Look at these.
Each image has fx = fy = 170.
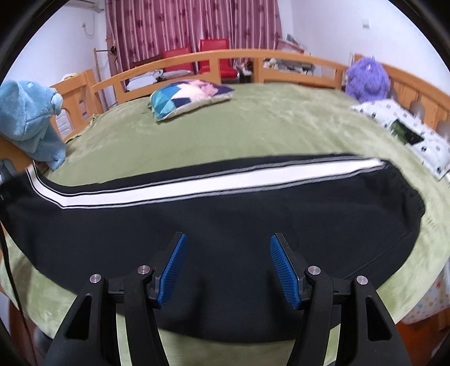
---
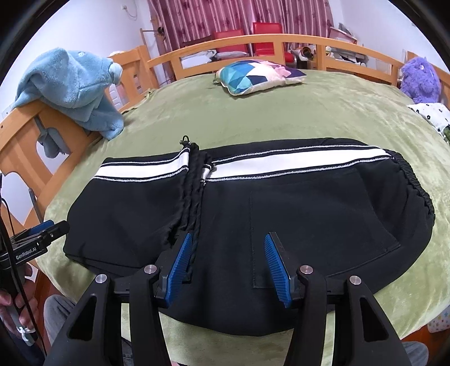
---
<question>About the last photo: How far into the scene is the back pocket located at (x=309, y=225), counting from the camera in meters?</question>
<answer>It's roughly 0.186 m from the lens.</answer>
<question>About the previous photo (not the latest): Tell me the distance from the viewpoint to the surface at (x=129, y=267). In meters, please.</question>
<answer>Looks like 0.179 m.</answer>
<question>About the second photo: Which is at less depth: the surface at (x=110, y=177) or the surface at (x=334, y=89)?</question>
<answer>The surface at (x=110, y=177), by the look of it.</answer>
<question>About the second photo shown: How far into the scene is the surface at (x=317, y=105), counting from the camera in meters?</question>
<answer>It's about 0.454 m away.</answer>
